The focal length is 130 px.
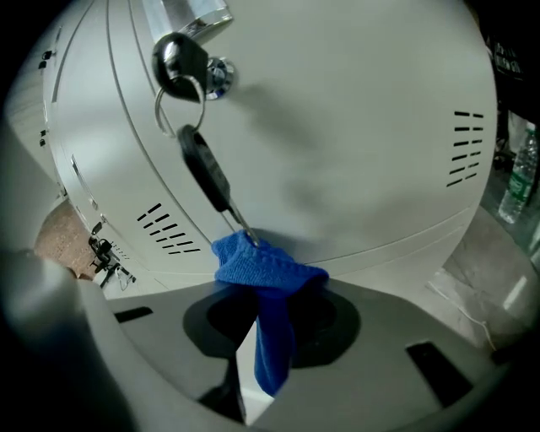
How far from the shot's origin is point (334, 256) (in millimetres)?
101

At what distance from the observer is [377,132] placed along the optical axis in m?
0.05

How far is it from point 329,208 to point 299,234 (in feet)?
0.09

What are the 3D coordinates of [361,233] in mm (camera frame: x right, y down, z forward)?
(66, 15, 83)

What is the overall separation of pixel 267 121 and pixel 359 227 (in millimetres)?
87

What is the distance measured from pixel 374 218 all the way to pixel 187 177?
126 millimetres

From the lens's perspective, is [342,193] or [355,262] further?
[355,262]

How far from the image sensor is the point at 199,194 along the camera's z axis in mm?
76

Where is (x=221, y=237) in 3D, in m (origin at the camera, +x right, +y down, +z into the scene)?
(-0.041, 0.020, 0.098)

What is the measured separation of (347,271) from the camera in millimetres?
113

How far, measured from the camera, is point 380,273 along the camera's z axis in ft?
0.38

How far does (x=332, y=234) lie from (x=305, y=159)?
0.06 metres

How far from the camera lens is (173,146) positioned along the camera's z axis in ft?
0.19

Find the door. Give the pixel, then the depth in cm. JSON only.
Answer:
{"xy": [363, 126], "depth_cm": 4.6}

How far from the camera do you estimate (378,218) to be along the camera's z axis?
0.244 feet

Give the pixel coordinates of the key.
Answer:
[207,174]

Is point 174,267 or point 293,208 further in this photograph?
point 174,267

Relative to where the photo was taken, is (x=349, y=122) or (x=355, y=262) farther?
(x=355, y=262)

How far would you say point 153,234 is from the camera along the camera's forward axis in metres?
0.11
